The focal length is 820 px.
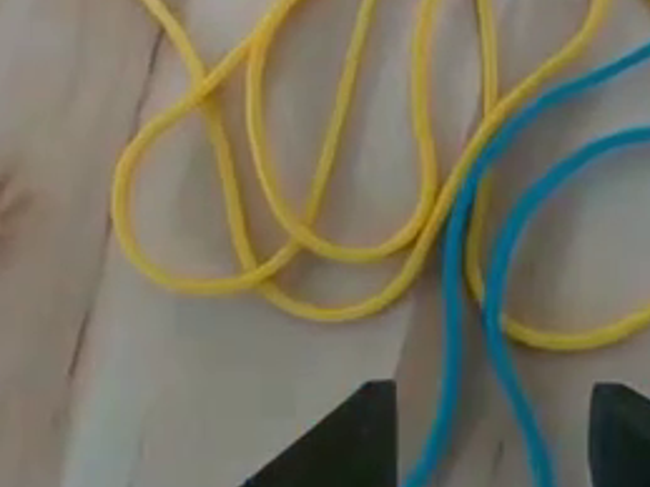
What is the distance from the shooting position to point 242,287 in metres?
0.121

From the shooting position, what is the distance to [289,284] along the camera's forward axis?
0.122 metres

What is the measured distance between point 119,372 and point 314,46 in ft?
0.185

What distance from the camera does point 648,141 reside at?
0.379 feet

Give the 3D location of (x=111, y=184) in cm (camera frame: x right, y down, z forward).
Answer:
(-3.1, -0.8, 12.4)

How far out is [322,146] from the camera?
12.0cm

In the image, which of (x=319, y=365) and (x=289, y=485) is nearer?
(x=289, y=485)

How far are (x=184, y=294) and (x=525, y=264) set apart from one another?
0.051 meters

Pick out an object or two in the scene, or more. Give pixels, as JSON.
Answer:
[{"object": "blue rubber band", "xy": [495, 382]}]

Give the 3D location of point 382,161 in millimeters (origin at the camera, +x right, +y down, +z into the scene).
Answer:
(9, -12, 119)

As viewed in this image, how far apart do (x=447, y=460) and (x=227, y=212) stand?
0.050 m

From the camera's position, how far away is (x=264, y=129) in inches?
4.76

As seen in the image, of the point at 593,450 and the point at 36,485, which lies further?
the point at 36,485

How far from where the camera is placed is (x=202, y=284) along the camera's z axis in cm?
12.2

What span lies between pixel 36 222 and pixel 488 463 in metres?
0.076

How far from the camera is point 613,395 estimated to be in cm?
9.8

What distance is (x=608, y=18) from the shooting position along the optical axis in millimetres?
115
